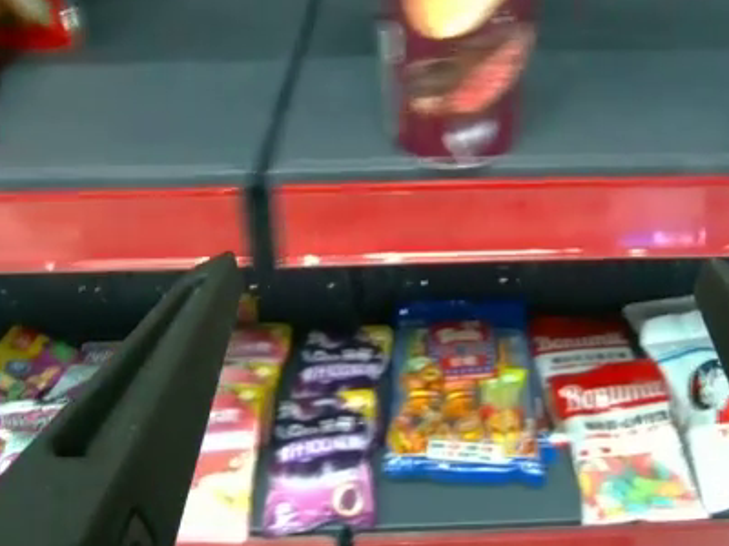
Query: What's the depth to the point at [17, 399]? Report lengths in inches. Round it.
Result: 29 in
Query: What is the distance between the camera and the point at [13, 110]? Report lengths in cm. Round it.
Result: 39 cm
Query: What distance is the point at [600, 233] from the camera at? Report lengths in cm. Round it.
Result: 29 cm
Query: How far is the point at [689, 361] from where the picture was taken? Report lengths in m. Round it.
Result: 0.63 m
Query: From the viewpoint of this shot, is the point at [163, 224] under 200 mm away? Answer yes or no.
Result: No
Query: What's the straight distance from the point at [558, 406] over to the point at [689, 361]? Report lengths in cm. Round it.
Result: 16 cm
